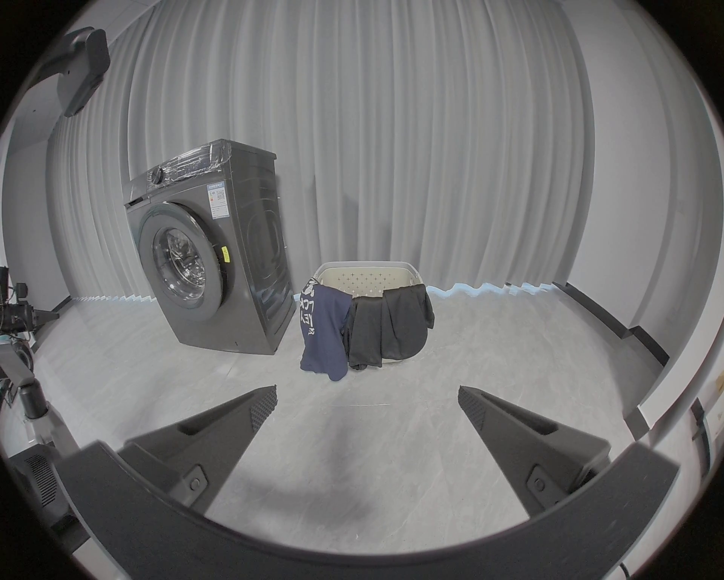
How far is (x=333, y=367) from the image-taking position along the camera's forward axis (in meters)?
0.641

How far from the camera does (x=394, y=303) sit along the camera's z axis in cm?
60.0

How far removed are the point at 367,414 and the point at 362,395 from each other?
7.6 centimetres

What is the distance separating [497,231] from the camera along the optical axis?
1.080 m

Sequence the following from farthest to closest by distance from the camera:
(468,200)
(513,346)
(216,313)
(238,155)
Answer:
(468,200) > (513,346) > (216,313) > (238,155)

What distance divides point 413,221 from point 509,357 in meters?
0.883

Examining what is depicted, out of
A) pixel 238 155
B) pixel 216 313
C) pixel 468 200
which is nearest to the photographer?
pixel 238 155

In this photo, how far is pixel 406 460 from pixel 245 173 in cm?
104.0

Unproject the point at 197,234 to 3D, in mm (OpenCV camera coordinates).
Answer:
(-517, -174, 489)

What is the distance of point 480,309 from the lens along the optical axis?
1113mm

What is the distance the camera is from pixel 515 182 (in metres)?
0.951

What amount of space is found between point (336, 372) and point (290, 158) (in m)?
1.068

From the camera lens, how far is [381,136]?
0.868 meters

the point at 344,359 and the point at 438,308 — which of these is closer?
the point at 344,359

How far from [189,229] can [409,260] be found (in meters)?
1.109

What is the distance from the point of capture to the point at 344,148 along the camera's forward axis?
0.909 meters

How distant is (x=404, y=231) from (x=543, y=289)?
1389 mm

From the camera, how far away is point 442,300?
122.0 centimetres

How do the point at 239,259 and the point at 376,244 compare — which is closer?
the point at 239,259

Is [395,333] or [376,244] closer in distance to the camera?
[395,333]

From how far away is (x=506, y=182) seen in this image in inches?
37.36

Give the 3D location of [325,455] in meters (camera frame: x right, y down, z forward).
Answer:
(-0.109, 0.488, 0.468)

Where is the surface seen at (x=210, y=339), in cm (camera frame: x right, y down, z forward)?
(-71.0, 23.3, 76.6)
